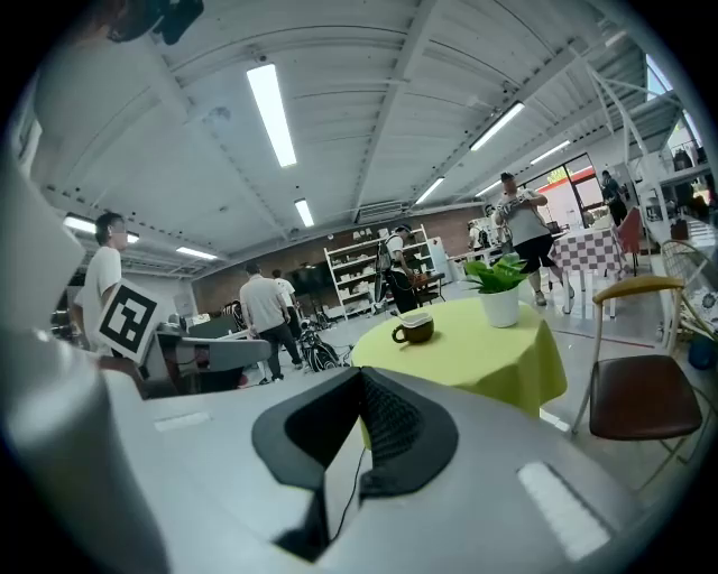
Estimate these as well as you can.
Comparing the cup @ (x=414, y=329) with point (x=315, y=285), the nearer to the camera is the cup @ (x=414, y=329).
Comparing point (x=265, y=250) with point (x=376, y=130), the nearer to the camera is point (x=376, y=130).
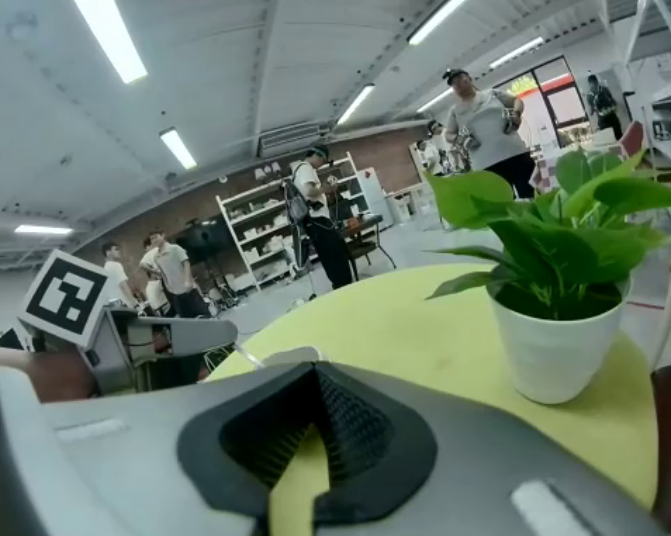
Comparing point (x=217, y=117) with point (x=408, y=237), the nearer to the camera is point (x=217, y=117).
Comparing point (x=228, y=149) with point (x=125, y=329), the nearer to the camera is point (x=125, y=329).
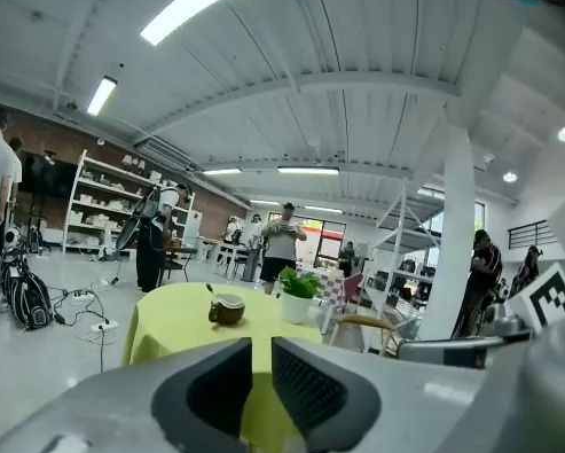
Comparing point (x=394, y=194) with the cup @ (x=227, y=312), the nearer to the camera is the cup @ (x=227, y=312).
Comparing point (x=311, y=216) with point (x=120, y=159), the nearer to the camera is point (x=120, y=159).
